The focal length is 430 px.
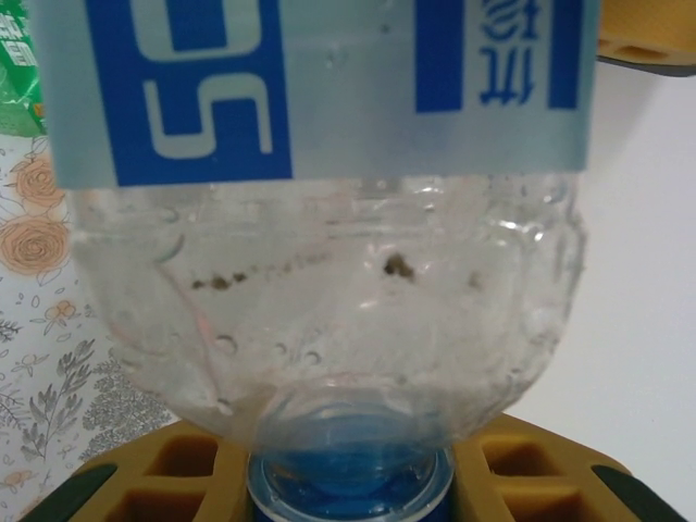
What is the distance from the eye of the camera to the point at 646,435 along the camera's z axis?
0.555m

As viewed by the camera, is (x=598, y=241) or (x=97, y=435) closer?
(x=97, y=435)

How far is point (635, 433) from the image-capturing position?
561mm

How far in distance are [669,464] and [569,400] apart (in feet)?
0.421

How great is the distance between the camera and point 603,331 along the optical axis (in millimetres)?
613

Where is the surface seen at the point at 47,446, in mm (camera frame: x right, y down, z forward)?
(-235, 145, 331)

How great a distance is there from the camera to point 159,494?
58mm

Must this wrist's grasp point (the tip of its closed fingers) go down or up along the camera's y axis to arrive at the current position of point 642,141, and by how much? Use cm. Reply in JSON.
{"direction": "up", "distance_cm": 21.6}

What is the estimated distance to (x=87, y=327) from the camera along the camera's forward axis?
312 mm

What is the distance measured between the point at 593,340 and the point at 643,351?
6.1 centimetres

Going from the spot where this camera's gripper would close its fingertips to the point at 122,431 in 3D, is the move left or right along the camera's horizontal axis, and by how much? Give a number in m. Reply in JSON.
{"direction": "left", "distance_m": 0.201}

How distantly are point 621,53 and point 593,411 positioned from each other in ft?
2.054

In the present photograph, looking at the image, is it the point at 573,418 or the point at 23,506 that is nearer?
the point at 23,506

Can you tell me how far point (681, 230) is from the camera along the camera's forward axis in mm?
596

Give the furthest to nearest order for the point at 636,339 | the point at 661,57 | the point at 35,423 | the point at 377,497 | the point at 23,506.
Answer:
the point at 636,339 > the point at 23,506 > the point at 35,423 > the point at 661,57 > the point at 377,497

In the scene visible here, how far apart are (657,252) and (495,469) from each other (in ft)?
2.243

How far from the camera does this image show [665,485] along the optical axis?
53.2cm

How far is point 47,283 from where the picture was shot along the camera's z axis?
11.01 inches

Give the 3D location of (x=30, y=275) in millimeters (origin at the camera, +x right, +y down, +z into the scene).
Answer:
(-203, 10, 271)

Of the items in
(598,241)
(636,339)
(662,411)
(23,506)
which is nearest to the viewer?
(23,506)

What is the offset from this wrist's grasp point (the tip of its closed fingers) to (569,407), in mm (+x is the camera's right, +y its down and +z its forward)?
(315, 177, 516)

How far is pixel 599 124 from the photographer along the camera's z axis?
693 millimetres

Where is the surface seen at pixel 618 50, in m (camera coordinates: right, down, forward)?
(0.060, -0.047, 0.094)

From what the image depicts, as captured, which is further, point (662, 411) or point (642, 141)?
point (642, 141)

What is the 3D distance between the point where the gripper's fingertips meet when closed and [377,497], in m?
0.037

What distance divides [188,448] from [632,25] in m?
0.113

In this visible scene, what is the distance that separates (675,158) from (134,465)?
781 millimetres
